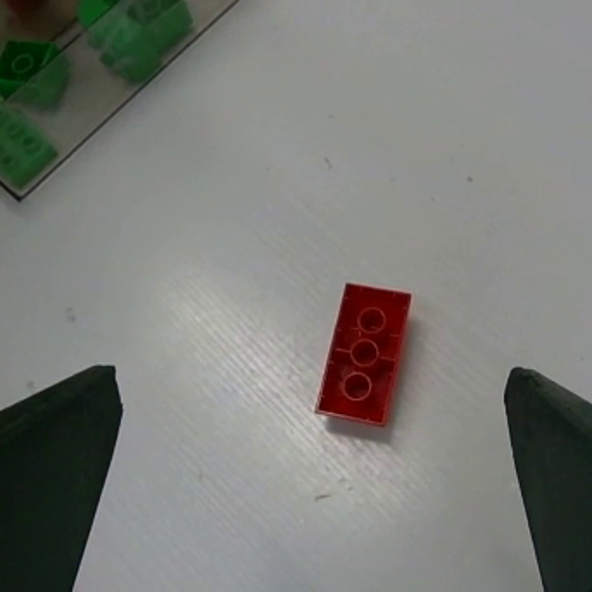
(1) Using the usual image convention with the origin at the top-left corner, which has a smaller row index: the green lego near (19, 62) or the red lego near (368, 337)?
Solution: the green lego
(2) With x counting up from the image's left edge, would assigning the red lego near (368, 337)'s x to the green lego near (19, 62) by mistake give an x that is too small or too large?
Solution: too large
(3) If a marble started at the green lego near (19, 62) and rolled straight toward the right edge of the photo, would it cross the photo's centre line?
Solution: yes
